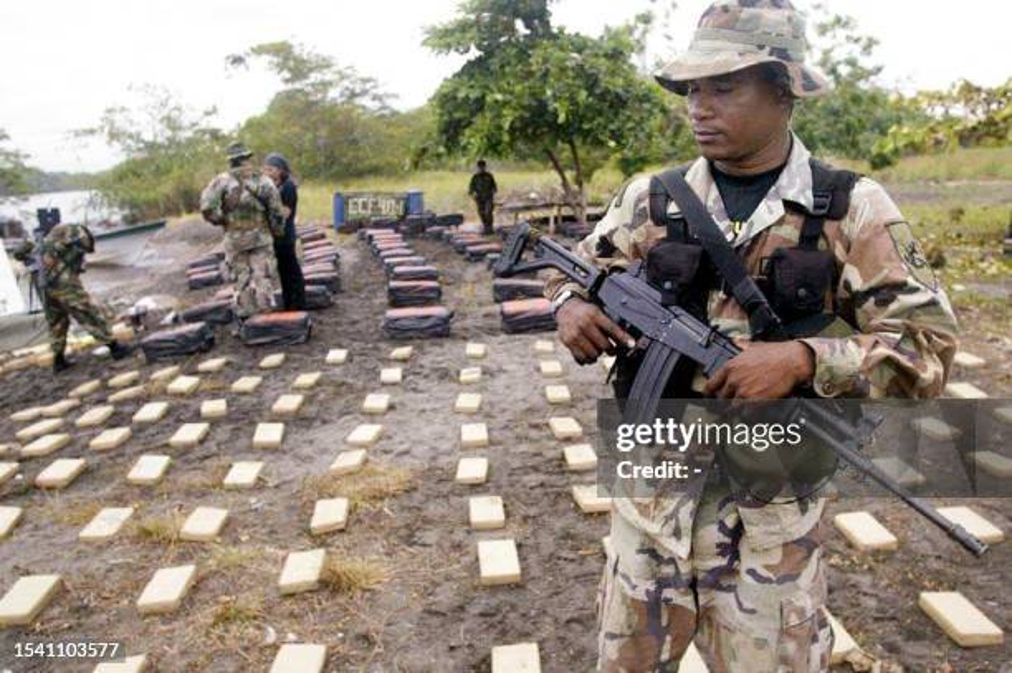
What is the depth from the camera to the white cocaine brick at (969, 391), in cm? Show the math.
Edge pixels: (946, 391), (986, 393)
Real size parallel to the image plane ≈ 27.4 cm
Size in pixels = √((986 - 946)² + (393 - 391)²) = 40 px
Focal length ≈ 690 px
Distance = focal length · real size / size in pixels = 690 · 27.4 / 40 = 472.6 cm
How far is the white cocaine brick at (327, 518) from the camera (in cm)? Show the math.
Edge pixels: (311, 516), (348, 516)
Real size parallel to the image plane ≈ 19.0 cm
Size in pixels = 348 - 311 = 37 px
Distance = focal length · real size / size in pixels = 690 · 19.0 / 37 = 354.3 cm
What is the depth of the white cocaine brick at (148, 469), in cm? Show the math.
Edge pixels: (129, 469), (168, 469)
Real size parallel to the image plane ≈ 23.3 cm
Size in pixels = 168 - 129 = 39 px
Distance = focal length · real size / size in pixels = 690 · 23.3 / 39 = 412.2 cm
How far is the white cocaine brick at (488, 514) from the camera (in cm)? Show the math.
Edge pixels: (468, 512), (505, 512)
Real size parallel to the image plane ≈ 18.7 cm
Size in pixels = 505 - 468 = 37 px
Distance = focal length · real size / size in pixels = 690 · 18.7 / 37 = 348.7 cm
